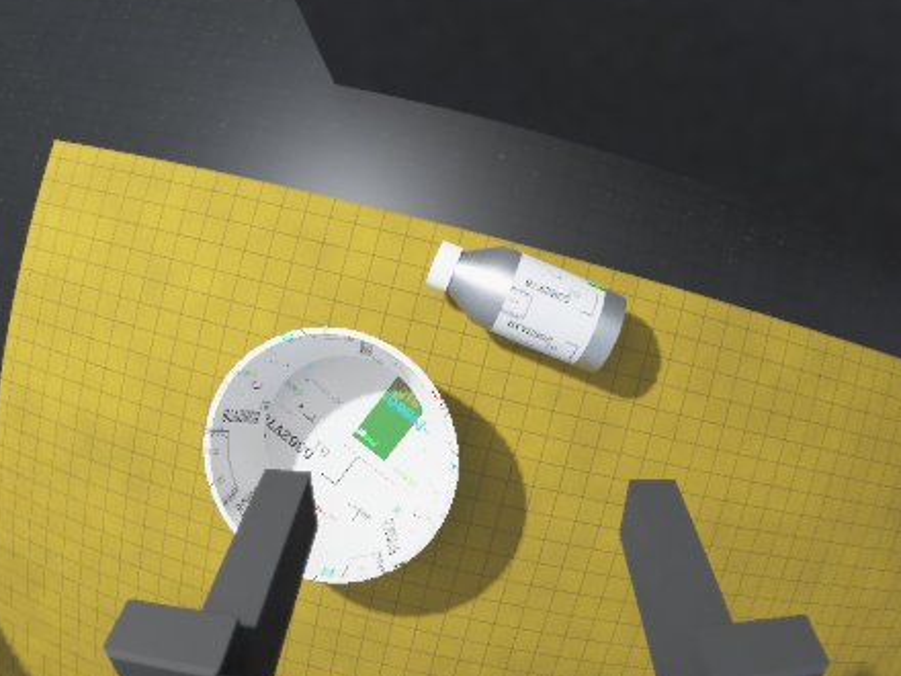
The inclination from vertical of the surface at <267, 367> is 13 degrees.
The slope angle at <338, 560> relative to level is 79 degrees.
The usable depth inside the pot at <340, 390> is 66 millimeters.
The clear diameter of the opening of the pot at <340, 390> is 145 millimeters.
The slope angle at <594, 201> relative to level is 0 degrees.
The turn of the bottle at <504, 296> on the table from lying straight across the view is 22 degrees.
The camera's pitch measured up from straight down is 1 degree.
